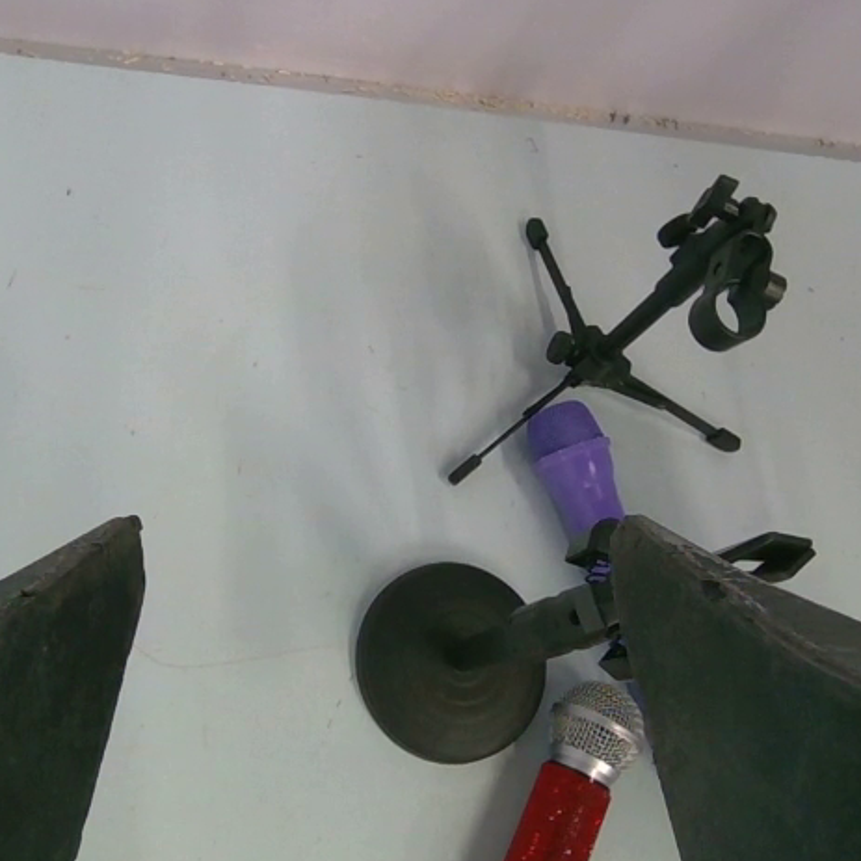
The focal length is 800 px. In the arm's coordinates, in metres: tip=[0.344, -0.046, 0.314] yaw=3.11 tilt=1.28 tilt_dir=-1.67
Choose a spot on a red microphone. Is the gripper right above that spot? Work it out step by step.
Red microphone: pixel (596, 728)
Spot straight below the gripper: (248, 690)
Offset right in the image ≈ 0.178 m
Offset up in the image ≈ -0.020 m
Image right, in the arm's axes = (cos(yaw), sin(yaw)) = (cos(3.11), sin(3.11)) = (-1.000, 0.032)
Image up, in the arm's axes = (-sin(yaw), cos(yaw)) = (-0.032, -1.000)
Move = offset right * image right + offset up * image up = 0.178 * (-1.000, 0.032) + (-0.020) * (-0.032, -1.000) = (-0.177, 0.026) m
New position = tip + move = (0.344, -0.046) + (-0.177, 0.026) = (0.167, -0.020) m
Length of the move = sqrt((-0.177)^2 + 0.026^2) = 0.179 m
Lined up (within 0.02 m)? 0.179 >= 0.02, so no
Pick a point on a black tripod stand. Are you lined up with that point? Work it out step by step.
Black tripod stand: pixel (722, 263)
Spot straight below the gripper: (248, 690)
Offset right in the image ≈ 0.193 m
Offset up in the image ≈ 0.176 m
Image right, in the arm's axes = (cos(yaw), sin(yaw)) = (cos(3.11), sin(3.11)) = (-1.000, 0.032)
Image up, in the arm's axes = (-sin(yaw), cos(yaw)) = (-0.032, -1.000)
Move = offset right * image right + offset up * image up = 0.193 * (-1.000, 0.032) + 0.176 * (-0.032, -1.000) = (-0.199, -0.170) m
New position = tip + move = (0.344, -0.046) + (-0.199, -0.170) = (0.145, -0.216) m
Length of the move = sqrt((-0.199)^2 + (-0.170)^2) = 0.262 m
Lined up (within 0.02 m)? 0.262 >= 0.02, so no
